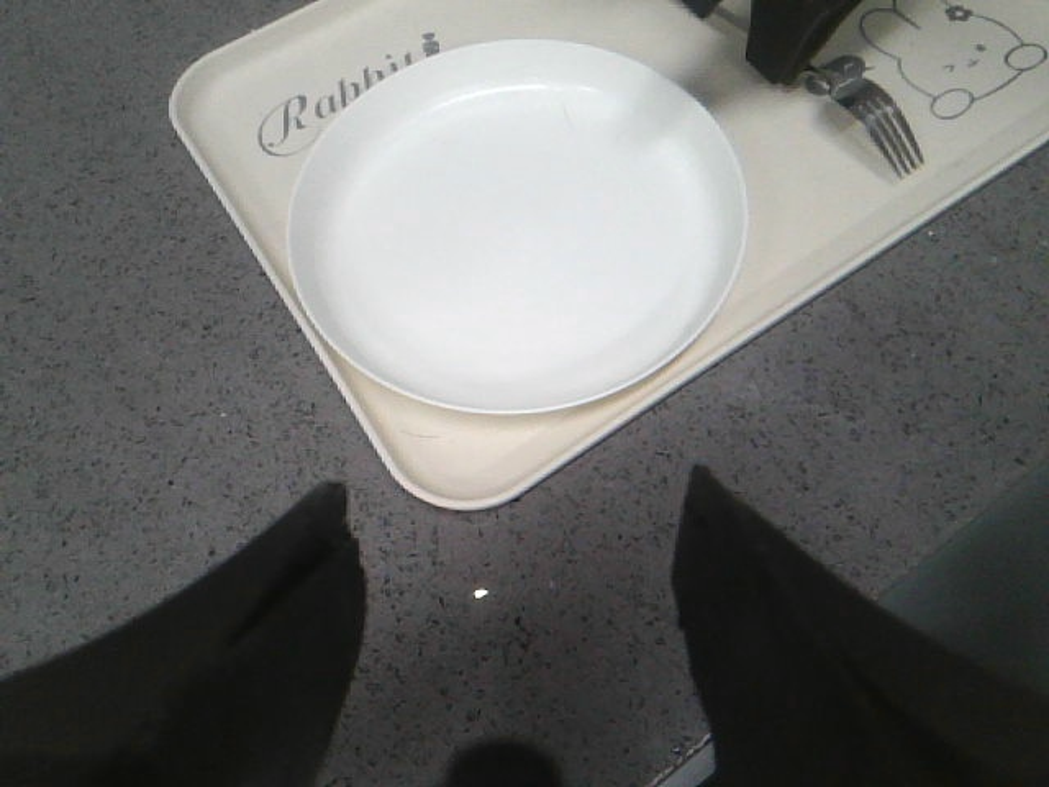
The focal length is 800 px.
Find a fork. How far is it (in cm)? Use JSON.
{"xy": [840, 81], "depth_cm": 35.2}
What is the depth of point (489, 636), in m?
0.263
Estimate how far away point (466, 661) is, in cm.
26.0
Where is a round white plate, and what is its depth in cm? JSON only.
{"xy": [518, 228], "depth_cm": 33.5}
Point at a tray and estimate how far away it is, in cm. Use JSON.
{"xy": [256, 99], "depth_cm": 38.2}
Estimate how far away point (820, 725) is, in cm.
7.8
